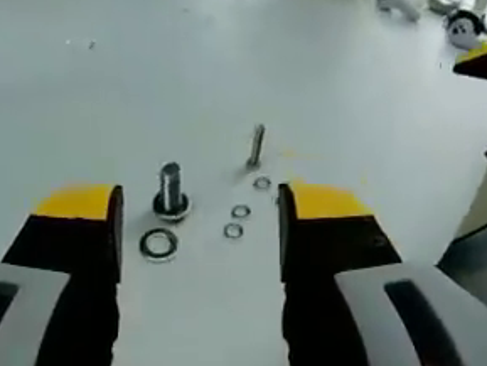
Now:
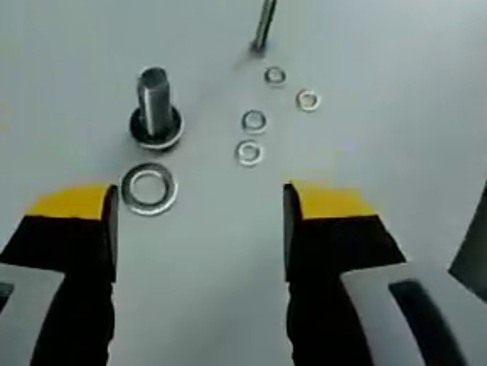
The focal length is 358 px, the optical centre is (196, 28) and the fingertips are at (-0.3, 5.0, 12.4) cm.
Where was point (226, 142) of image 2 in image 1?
[220, 222]
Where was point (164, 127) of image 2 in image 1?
[175, 205]
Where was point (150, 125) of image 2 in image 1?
[167, 203]
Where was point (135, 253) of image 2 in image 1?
[145, 292]
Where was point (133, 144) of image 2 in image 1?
[153, 215]
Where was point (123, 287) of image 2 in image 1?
[129, 303]
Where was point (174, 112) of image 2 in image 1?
[183, 196]
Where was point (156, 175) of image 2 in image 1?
[165, 236]
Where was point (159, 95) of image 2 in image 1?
[173, 181]
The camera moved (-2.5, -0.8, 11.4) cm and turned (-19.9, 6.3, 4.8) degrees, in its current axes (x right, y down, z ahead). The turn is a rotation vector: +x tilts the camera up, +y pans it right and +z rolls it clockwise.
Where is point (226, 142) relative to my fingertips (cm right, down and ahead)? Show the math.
Match in image 1: (220, 222)
Lens distortion: too large to triangulate
Depth ≈ 23.8 cm
Right of the camera ≈ 2.1 cm
Down from the camera ≈ 7.9 cm
Offset = (right, down, depth) − fingertips = (2.1, 7.9, 23.8) − (-0.3, 5.0, 12.4) = (2.4, 2.9, 11.4) cm
Between the fingers? no
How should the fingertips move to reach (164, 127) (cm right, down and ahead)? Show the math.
Match in image 1: (175, 205)
Lens distortion: too large to triangulate
Depth ≈ 21.8 cm
Right of the camera ≈ -2.0 cm
Down from the camera ≈ 6.2 cm
Offset = (right, down, depth) − fingertips = (-2.0, 6.2, 21.8) − (-0.3, 5.0, 12.4) = (-1.7, 1.2, 9.4) cm
Between the fingers? no
